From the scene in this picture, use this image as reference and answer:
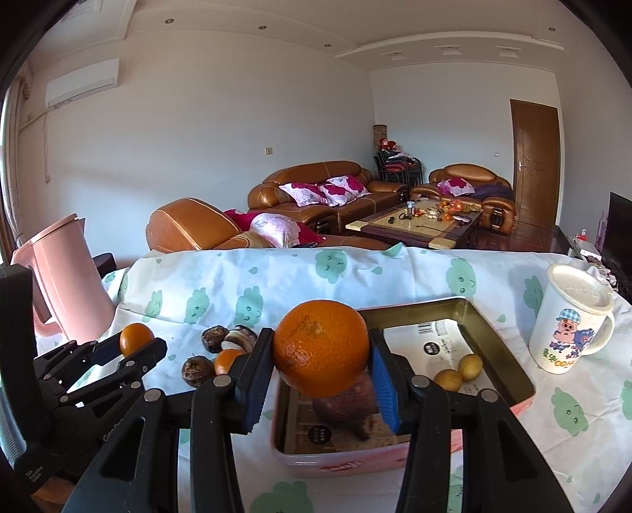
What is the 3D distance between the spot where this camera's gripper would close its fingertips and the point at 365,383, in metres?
0.063

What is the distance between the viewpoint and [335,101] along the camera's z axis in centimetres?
315.4

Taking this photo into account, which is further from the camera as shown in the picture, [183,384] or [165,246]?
[165,246]

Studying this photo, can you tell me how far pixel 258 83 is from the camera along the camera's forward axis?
7.323 feet

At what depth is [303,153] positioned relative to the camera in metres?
3.012

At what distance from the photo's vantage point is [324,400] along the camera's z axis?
0.155m

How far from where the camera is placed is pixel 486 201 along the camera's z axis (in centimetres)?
249.5

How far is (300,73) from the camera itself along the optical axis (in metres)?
2.569

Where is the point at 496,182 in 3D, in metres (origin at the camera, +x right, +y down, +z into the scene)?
(2.638, -1.322, 2.710)

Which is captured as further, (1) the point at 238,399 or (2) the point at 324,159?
(2) the point at 324,159

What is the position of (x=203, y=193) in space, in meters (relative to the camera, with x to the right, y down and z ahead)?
(-1.203, -0.819, 2.225)

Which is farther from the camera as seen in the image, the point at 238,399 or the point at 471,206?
the point at 471,206

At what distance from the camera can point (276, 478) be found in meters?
0.132

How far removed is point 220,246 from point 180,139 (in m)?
1.655

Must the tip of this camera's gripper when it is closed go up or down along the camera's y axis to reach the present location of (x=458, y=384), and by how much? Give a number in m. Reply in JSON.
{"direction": "down", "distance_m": 0.060}

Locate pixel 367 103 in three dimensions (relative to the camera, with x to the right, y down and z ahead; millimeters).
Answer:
(906, -3139, 3678)

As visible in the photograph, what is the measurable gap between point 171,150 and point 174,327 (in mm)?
2334

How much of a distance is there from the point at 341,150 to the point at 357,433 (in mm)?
3916

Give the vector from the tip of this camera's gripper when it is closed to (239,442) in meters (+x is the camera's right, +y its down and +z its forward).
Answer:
(-0.069, 0.108, 0.031)

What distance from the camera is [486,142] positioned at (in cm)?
285.3

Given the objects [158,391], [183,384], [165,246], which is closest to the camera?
[158,391]

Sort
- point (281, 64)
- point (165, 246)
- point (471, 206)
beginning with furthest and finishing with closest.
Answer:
point (281, 64) > point (471, 206) > point (165, 246)

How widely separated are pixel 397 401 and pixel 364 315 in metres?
0.184

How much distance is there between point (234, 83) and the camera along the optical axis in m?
2.032

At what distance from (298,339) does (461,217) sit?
2065mm

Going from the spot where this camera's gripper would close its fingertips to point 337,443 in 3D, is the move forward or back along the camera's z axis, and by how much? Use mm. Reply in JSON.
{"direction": "forward", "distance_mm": 27}

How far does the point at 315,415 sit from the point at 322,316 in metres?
0.130
